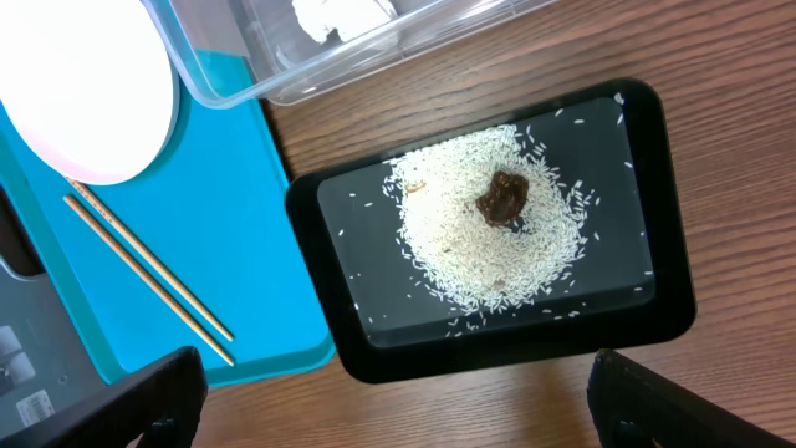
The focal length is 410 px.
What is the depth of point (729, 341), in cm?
31.1
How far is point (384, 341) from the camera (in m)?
0.376
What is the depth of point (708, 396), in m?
0.325
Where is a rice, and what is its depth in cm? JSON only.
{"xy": [488, 263], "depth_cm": 33.3}
